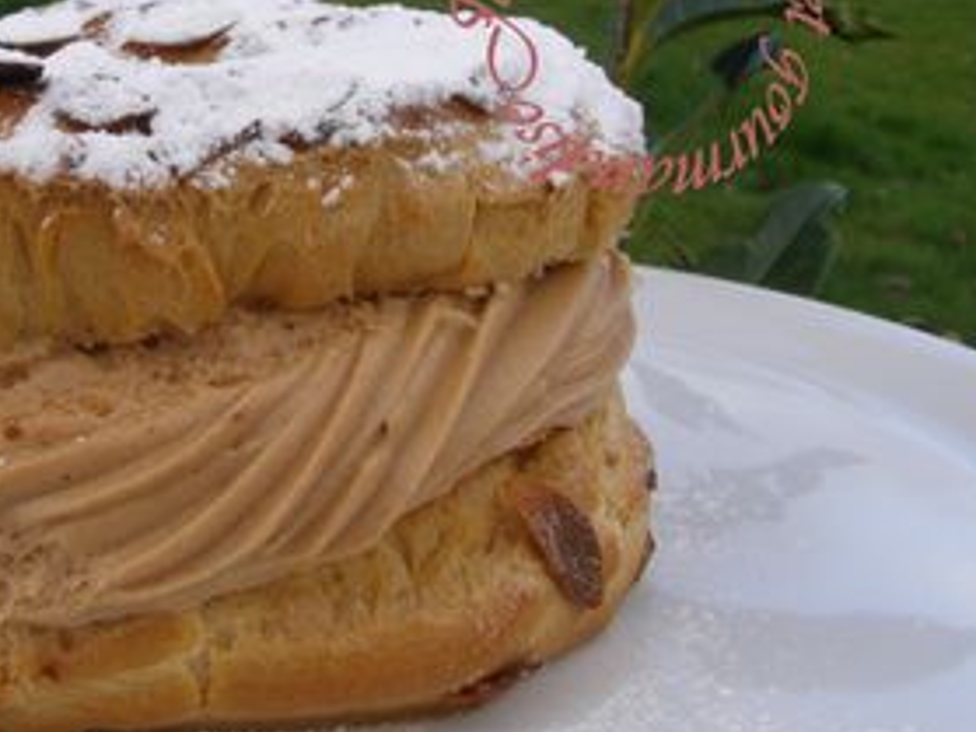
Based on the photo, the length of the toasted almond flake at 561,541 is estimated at 1.2cm.
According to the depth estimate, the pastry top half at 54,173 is 23.1cm from the camera.
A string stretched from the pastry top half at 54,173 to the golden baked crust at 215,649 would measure 4.1cm.
